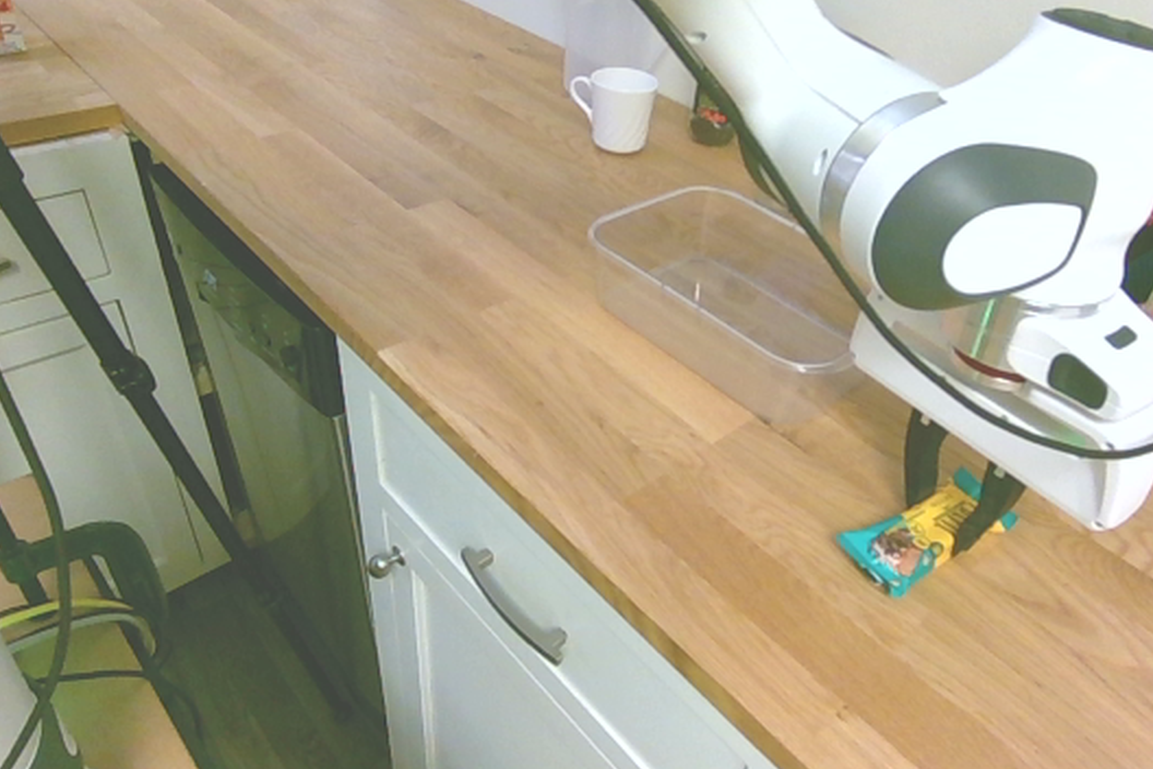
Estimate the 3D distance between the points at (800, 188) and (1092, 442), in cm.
20.9
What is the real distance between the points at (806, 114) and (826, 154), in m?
0.032
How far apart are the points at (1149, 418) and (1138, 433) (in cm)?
1.4
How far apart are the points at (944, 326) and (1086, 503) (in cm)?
12.3
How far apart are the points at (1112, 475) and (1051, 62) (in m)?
0.215
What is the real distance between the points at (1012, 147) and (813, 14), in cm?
12.5
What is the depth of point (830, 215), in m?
0.405
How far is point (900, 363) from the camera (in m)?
0.553
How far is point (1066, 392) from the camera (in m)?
0.439
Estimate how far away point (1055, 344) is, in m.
0.434
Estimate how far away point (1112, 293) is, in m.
0.436
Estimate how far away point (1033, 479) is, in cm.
49.2
